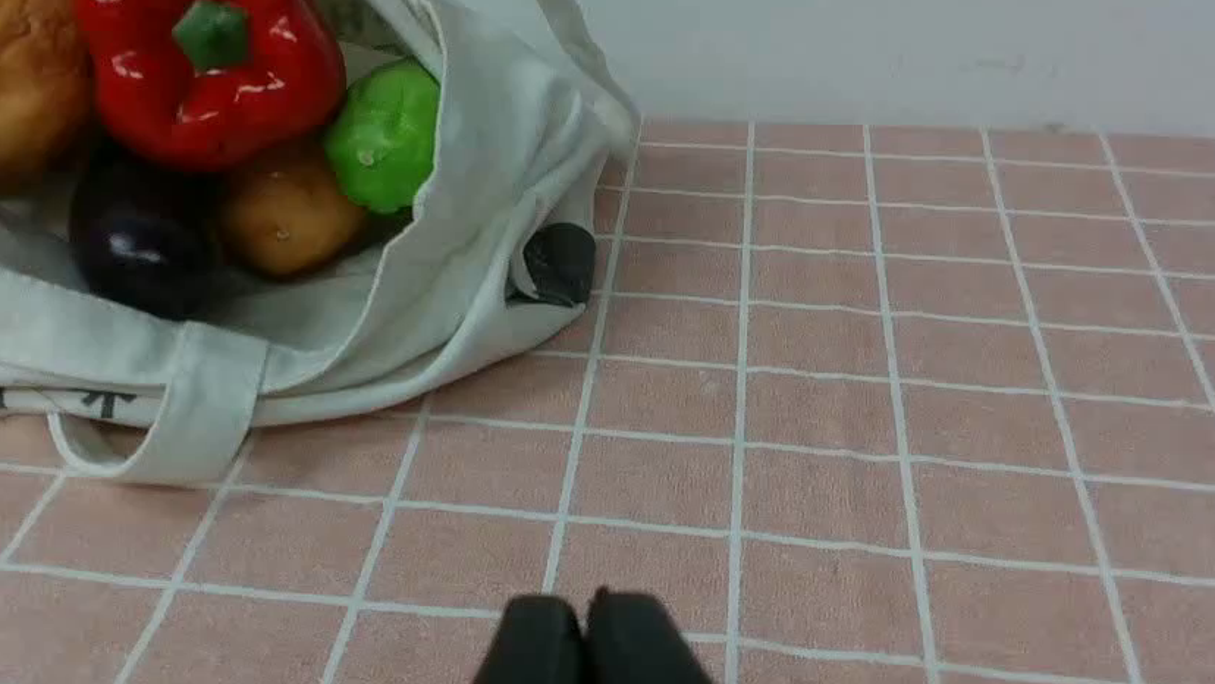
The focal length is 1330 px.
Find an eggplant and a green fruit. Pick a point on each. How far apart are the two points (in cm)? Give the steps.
Eggplant: at (141, 237), depth ≈ 39.7 cm
Green fruit: at (386, 135), depth ≈ 42.9 cm
Difference in the image plane ≈ 7.8 cm
Depth difference = 42.9 - 39.7 = 3.2 cm
Distance = √(difference in the image plane² + depth difference²) = √(7.8² + 3.2²) = 8.4 cm
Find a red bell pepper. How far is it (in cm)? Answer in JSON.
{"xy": [203, 77], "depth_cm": 40.6}
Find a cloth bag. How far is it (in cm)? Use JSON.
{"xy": [470, 281], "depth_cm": 41.5}
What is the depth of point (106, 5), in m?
0.39
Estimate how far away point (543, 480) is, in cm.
38.9
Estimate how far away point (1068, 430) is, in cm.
41.3
